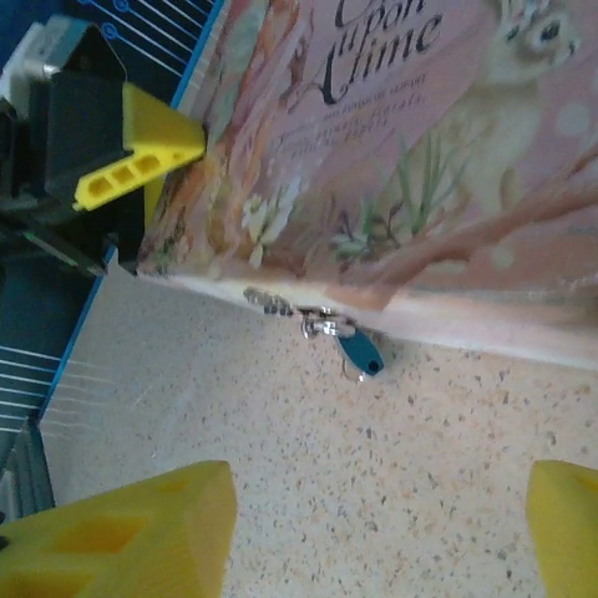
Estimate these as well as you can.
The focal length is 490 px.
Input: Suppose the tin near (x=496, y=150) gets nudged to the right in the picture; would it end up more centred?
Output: No
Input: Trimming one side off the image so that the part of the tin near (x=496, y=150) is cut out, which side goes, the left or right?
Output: Right
